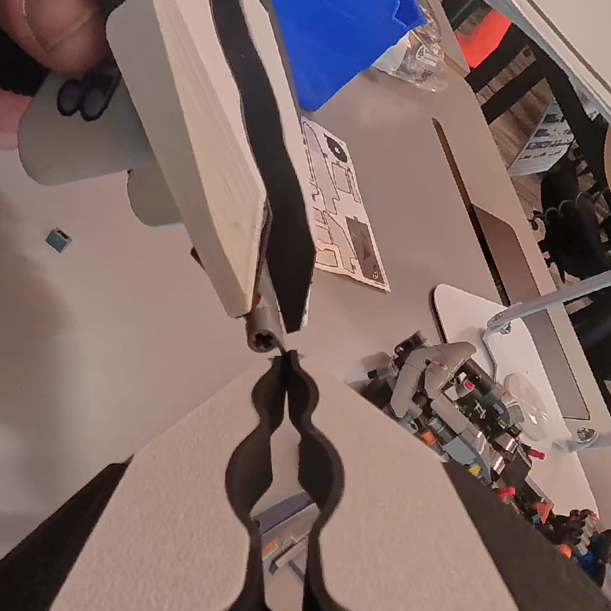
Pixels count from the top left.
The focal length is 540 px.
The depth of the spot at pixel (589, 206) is 199.9 centimetres.
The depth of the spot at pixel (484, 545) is 7.4 centimetres.
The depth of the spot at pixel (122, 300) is 25.5 centimetres.
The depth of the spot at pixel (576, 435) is 53.0 centimetres.
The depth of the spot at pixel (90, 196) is 27.6 centimetres.
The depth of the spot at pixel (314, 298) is 35.7 centimetres.
